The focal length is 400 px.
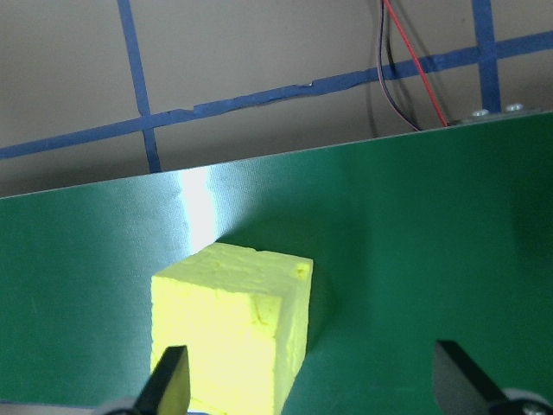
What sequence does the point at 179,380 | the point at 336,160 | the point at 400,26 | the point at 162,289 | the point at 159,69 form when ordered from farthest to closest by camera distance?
the point at 159,69 > the point at 400,26 > the point at 336,160 > the point at 162,289 > the point at 179,380

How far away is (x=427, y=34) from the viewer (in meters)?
0.243

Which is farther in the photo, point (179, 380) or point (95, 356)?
point (95, 356)

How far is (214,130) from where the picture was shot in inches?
11.45

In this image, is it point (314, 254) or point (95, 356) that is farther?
point (95, 356)

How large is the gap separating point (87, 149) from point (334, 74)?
0.206 metres

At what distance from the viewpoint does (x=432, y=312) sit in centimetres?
20.0

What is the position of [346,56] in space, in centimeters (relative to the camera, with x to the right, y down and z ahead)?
(4.3, -9.7, 25.8)

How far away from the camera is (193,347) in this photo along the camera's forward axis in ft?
0.596

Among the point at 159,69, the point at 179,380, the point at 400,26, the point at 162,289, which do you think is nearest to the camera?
the point at 179,380

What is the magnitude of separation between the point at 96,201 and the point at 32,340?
11.8 centimetres

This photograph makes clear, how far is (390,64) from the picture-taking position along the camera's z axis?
0.824ft

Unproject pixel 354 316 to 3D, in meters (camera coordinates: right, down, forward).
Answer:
(0.039, 0.058, 0.211)

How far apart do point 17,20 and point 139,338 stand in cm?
27.6

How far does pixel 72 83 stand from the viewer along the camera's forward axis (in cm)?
31.8

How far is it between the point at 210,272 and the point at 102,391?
147mm

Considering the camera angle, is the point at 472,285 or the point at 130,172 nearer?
the point at 472,285

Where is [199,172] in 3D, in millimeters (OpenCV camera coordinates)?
(-46, -19, 225)

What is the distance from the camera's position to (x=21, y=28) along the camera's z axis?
324mm

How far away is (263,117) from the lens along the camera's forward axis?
279mm

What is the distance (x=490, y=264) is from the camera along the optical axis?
19.0cm

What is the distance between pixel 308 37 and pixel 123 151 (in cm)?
16.5

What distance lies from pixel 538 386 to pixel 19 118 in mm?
409
